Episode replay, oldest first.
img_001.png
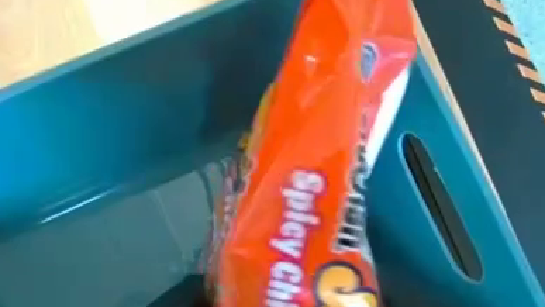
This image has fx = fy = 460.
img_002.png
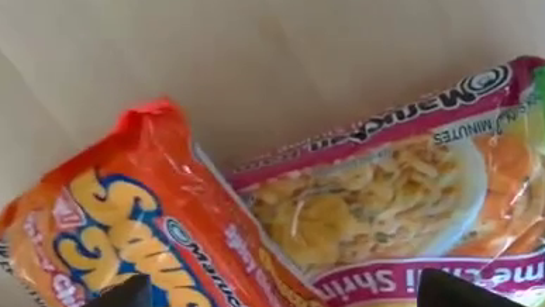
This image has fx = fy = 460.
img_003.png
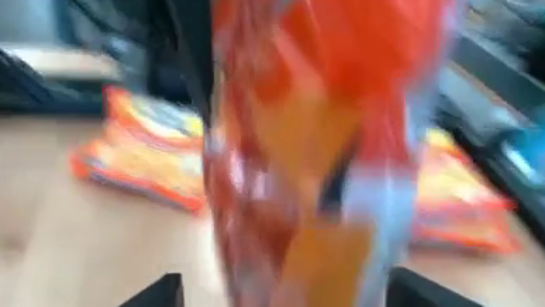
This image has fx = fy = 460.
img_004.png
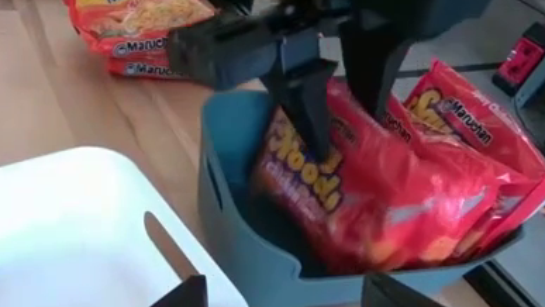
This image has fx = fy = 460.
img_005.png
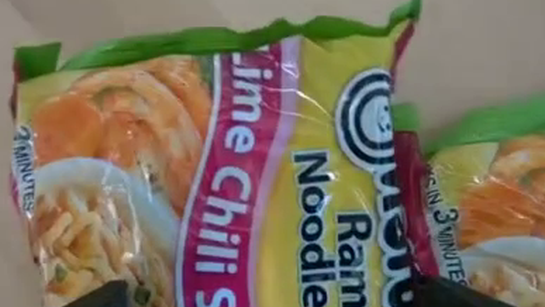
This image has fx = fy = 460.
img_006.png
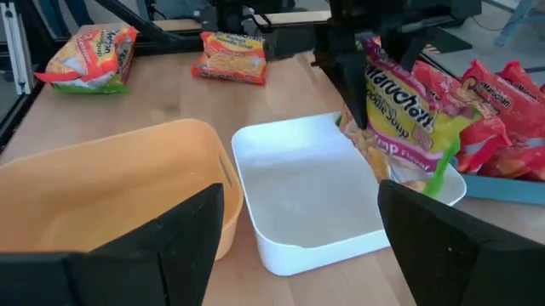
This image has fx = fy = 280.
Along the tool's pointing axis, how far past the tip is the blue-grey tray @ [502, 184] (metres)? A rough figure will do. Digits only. 0.18
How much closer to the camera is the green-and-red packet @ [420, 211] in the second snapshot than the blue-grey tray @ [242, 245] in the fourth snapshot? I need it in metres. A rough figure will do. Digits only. 0.10
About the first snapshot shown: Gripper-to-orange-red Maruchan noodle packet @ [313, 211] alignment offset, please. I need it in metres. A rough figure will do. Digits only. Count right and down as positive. 0.00, -0.03
